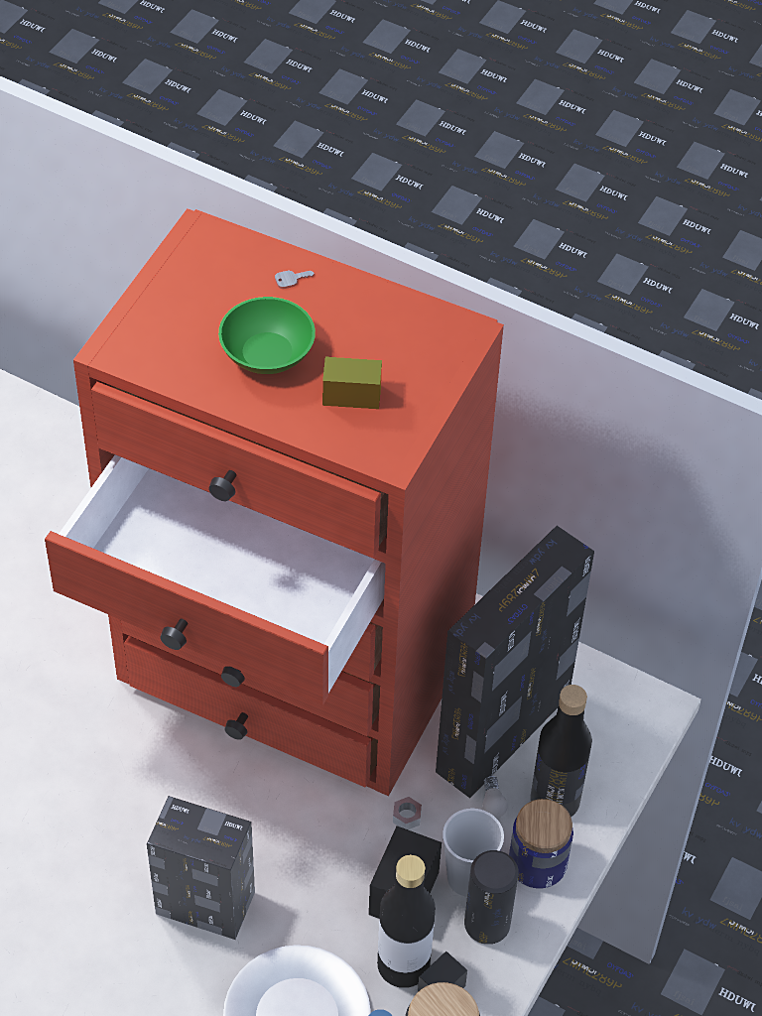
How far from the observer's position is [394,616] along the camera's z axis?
227.9cm

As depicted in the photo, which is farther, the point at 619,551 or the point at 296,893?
the point at 619,551

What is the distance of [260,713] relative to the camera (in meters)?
2.55

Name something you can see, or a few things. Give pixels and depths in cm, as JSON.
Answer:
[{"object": "bowl", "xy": [267, 334], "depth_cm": 221.2}, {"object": "nut", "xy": [410, 806], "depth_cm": 256.2}]

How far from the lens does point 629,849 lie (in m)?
3.22

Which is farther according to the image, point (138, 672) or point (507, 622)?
point (138, 672)

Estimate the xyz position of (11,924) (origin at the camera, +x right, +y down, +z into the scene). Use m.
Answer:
(-0.422, 0.475, 2.469)

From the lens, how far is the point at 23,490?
2.84 m

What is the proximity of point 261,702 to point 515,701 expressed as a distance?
29.6 cm

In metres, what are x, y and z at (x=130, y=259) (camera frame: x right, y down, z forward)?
(-0.323, -0.321, 2.791)

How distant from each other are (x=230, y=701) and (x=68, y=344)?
696mm

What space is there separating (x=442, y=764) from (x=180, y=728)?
0.32 metres

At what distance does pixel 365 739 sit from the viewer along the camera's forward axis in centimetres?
249.4

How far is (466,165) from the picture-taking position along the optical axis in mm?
4537

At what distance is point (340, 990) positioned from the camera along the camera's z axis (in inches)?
95.25

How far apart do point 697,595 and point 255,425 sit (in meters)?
0.77

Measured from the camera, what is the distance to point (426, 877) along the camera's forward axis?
2.43 meters

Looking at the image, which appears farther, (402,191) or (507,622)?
(402,191)
